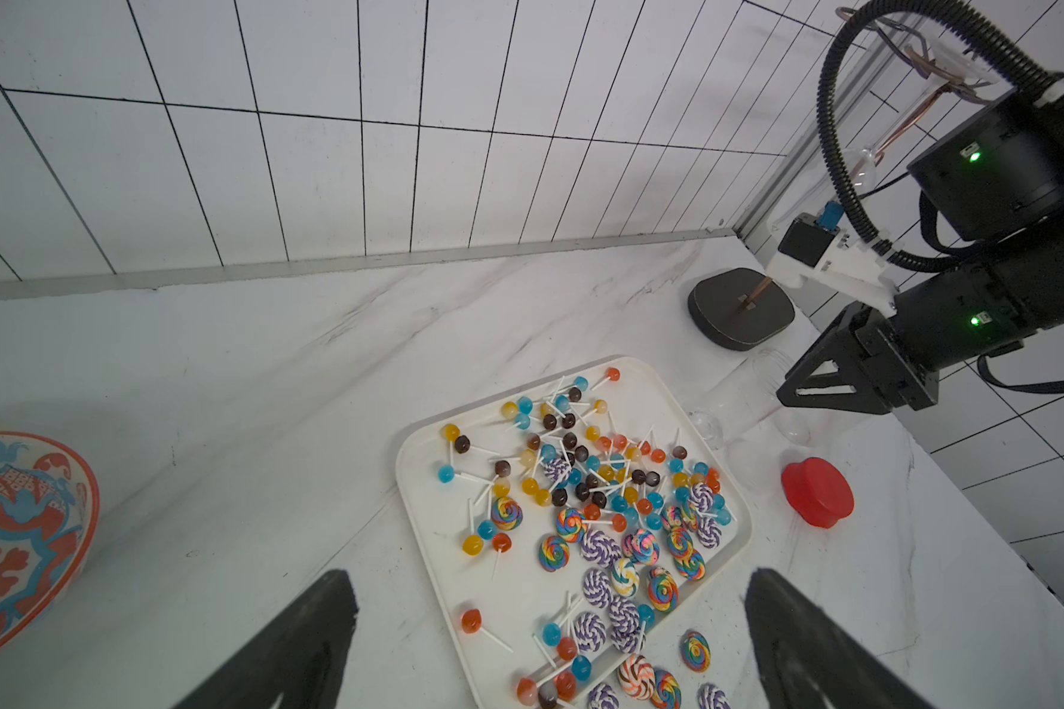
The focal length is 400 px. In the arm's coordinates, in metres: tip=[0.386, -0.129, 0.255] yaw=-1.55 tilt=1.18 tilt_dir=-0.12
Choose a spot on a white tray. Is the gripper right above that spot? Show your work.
White tray: at (520, 601)
Spot straight below the gripper: (429, 671)
Offset right in the picture ~ 0.061 m
Offset up in the picture ~ 0.042 m
Picture right, in the arm's axes = (cos(yaw), sin(yaw)) = (cos(-1.55), sin(-1.55)) = (0.021, -1.000)
Picture up, in the arm's axes = (-sin(yaw), cos(yaw)) = (1.000, 0.021)
Move = offset right * picture right + offset up * picture up = 0.061 * (0.021, -1.000) + 0.042 * (1.000, 0.021) = (0.043, -0.060) m
New position = tip + move = (0.386, -0.129) + (0.043, -0.060) = (0.429, -0.189) m
Length of the move = sqrt(0.043**2 + (-0.060)**2) = 0.074 m
Lined up (within 0.02 m)? 0.074 >= 0.02, so no
